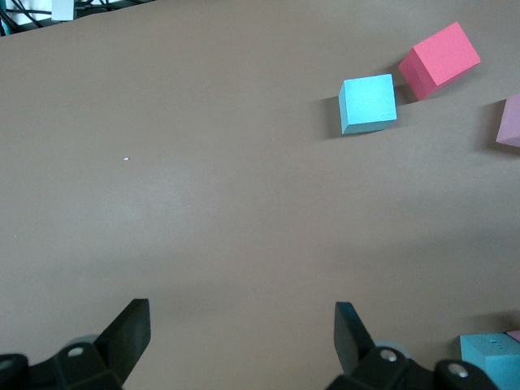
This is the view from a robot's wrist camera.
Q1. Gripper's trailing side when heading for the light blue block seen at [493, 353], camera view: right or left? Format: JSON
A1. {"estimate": "left"}

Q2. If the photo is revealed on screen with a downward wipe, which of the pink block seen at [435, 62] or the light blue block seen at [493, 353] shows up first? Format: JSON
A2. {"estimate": "the pink block"}

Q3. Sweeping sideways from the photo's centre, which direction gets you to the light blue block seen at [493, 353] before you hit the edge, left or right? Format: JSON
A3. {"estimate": "right"}

